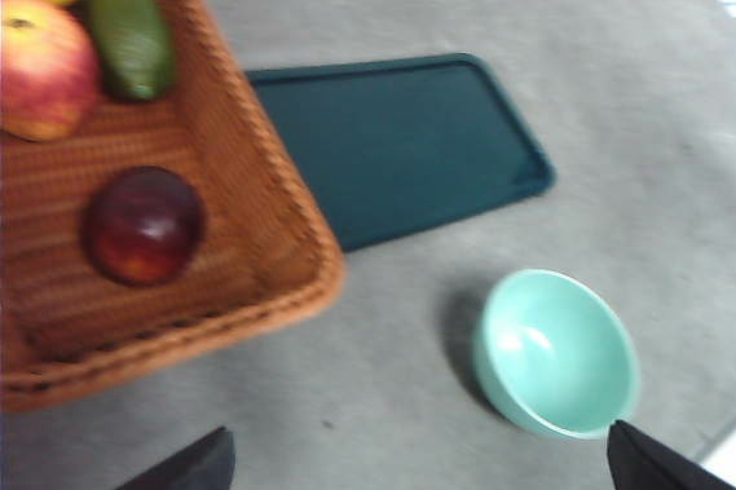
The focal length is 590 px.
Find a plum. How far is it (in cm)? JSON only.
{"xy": [144, 226], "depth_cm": 30.5}
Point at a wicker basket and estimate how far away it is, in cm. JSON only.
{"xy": [264, 207], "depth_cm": 36.9}
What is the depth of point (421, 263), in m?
0.453
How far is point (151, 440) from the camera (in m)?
0.322
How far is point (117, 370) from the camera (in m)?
0.274
